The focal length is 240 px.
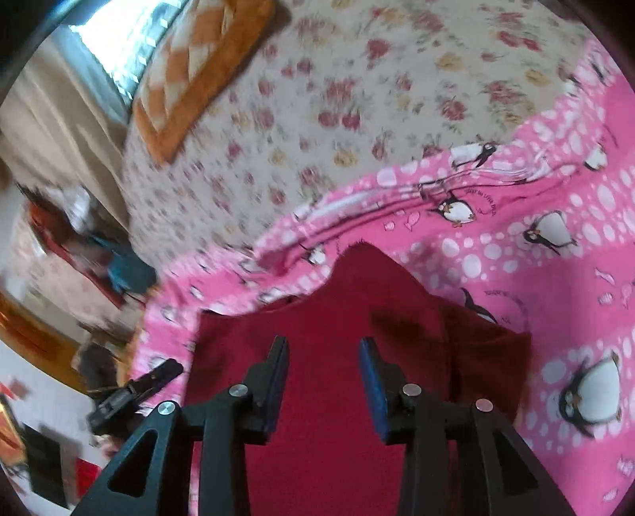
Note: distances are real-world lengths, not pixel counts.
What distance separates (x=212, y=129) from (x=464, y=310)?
41.8 cm

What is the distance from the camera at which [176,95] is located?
274 millimetres

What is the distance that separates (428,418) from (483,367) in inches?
3.11

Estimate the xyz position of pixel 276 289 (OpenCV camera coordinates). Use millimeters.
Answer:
(-67, 13, 375)

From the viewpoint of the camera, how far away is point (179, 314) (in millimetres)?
547

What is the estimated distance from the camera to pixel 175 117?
0.306 metres

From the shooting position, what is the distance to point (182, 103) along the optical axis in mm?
282

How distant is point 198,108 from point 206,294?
399 millimetres

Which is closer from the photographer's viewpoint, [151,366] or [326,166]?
[326,166]

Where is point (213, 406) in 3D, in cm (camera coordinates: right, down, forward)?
(-3.6, 4.2, 6.9)

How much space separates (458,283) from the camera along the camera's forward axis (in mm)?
183

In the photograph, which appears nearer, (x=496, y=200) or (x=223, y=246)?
(x=496, y=200)

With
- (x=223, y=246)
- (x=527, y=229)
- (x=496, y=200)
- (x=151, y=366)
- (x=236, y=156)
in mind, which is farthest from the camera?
(x=151, y=366)

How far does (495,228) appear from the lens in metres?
0.180

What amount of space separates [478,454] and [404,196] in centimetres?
22.4

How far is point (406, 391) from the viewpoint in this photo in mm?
77

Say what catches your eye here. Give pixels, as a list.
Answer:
- garment [337,310]
- beige curtain [60,139]
- orange-and-cream cushion [191,72]
- blanket [556,278]

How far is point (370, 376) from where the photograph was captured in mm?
95
